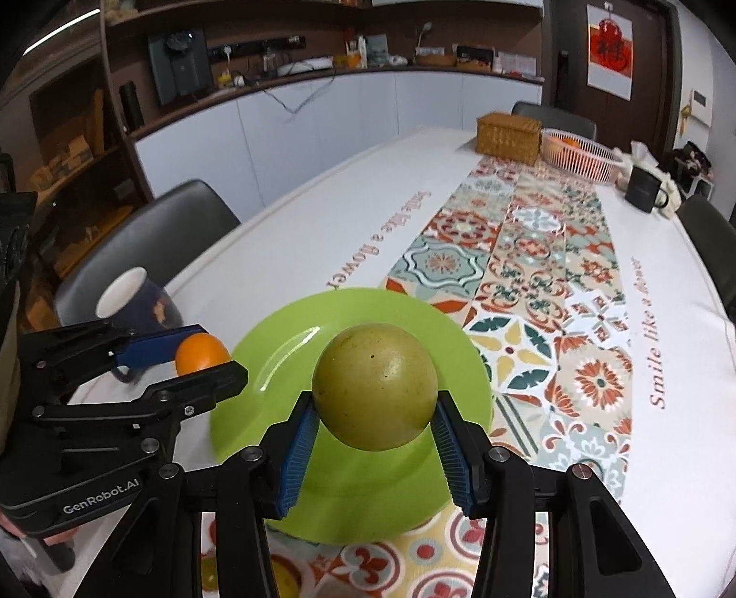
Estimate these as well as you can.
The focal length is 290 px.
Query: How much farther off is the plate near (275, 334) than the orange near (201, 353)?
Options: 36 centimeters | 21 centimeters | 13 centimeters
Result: 13 centimeters
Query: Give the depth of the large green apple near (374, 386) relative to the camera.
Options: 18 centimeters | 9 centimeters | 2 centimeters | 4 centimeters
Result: 9 centimeters
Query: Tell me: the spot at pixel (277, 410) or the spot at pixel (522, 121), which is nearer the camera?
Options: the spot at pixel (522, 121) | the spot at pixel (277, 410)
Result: the spot at pixel (277, 410)
